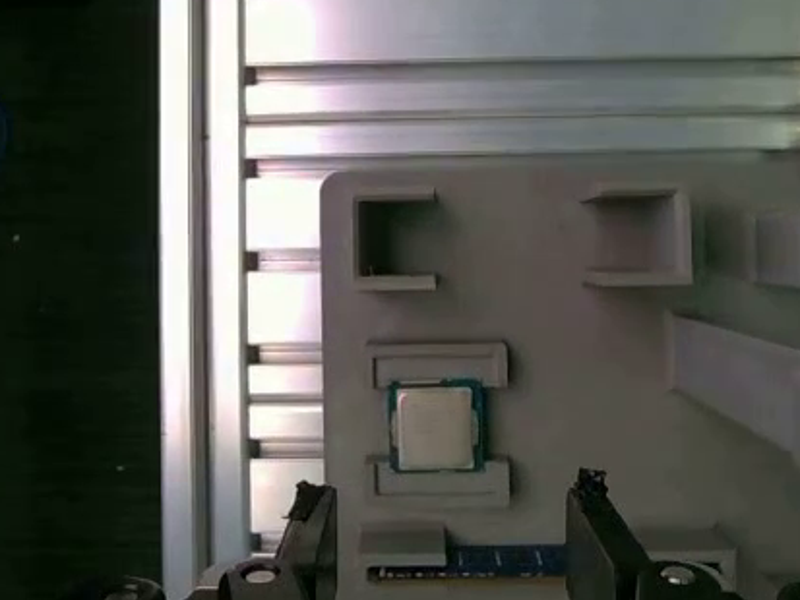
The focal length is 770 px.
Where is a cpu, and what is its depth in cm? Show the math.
Pixel: (432, 426)
Edges: (390, 426), (483, 426)
Size in pixels = 483 - 390 = 93 px
Real size ≈ 3.7 cm
Distance = focal length × real size / size in pixels = 770 × 3.7 / 93 = 30.6 cm
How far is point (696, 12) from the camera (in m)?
0.329
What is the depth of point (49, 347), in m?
1.190
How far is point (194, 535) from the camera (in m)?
0.325
